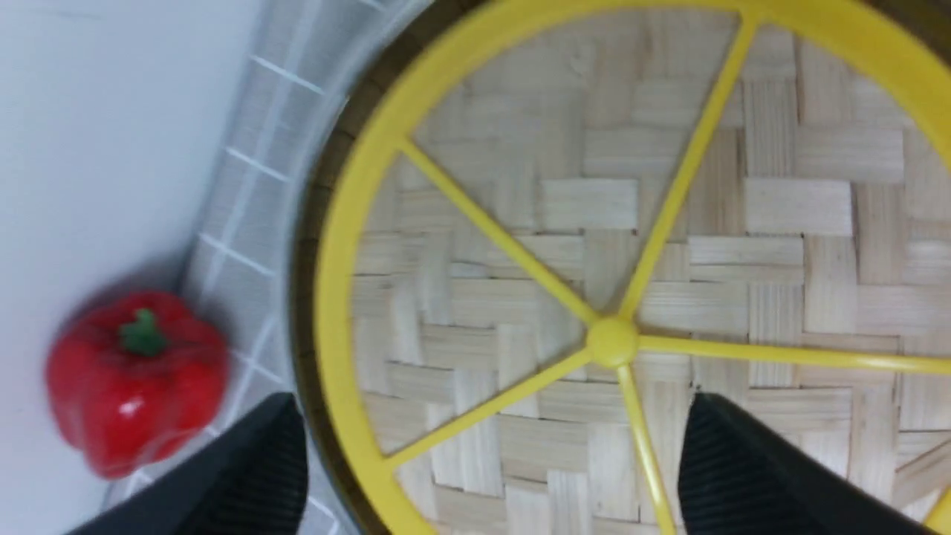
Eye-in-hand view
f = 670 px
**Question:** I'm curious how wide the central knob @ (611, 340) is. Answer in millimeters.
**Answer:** 15mm

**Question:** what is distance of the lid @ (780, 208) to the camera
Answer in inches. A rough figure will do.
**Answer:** 7in

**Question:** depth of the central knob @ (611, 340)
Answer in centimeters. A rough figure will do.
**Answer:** 20cm

